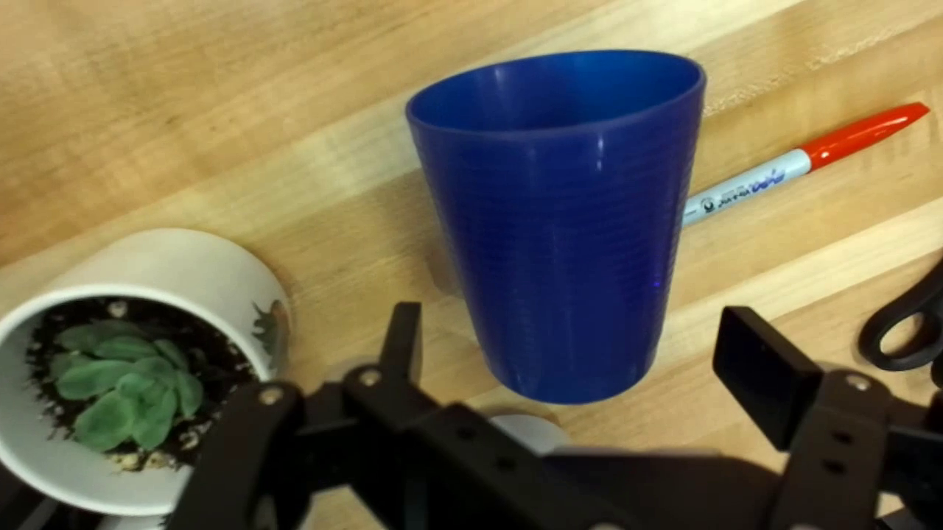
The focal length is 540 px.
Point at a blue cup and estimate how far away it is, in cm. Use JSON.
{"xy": [567, 244], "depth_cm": 13.6}
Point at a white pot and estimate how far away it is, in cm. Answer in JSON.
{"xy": [199, 258], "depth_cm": 17.6}
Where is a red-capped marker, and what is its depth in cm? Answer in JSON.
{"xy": [765, 177], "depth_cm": 21.1}
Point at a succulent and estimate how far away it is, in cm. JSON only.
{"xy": [133, 383], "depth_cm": 16.3}
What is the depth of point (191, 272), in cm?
16.5
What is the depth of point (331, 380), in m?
0.231
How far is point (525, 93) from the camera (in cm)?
17.9
